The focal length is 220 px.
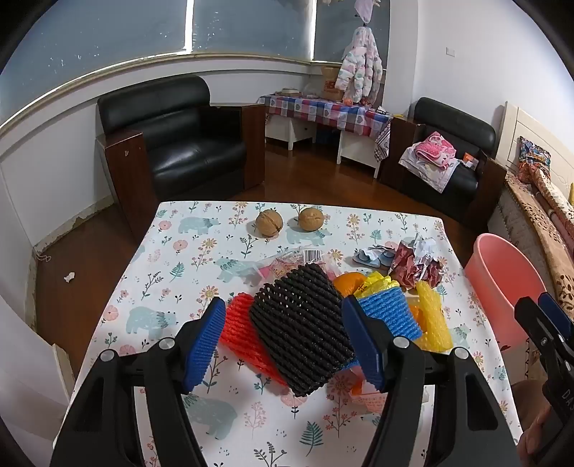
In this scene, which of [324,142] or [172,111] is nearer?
[172,111]

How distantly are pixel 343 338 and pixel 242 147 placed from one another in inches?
46.59

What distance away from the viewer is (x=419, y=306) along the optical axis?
0.646 feet

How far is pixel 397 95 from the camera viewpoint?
1.54m

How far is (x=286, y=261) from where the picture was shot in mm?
238

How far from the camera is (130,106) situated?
0.91 m

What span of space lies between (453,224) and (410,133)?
0.69 metres

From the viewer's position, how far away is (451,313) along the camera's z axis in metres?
0.22

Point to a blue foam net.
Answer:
(389, 313)

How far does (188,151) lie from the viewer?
1010mm

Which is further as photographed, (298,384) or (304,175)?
(304,175)

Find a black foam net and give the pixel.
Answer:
[301, 327]

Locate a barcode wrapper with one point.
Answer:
[309, 257]

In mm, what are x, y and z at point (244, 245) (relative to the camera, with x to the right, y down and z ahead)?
(-56, 2, 297)

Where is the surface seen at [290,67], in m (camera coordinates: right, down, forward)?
(0.055, -1.914, 1.844)

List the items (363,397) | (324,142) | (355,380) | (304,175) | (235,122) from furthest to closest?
(324,142)
(304,175)
(235,122)
(355,380)
(363,397)

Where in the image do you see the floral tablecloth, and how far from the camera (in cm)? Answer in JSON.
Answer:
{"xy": [151, 287], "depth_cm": 23.3}

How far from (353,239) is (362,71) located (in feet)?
6.07

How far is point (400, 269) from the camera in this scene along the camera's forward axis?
0.797 feet

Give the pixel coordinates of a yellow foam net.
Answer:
(434, 316)

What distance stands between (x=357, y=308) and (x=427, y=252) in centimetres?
22.2

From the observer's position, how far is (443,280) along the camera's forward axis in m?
0.26

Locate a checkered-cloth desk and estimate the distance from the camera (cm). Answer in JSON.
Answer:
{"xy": [323, 111], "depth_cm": 156.3}
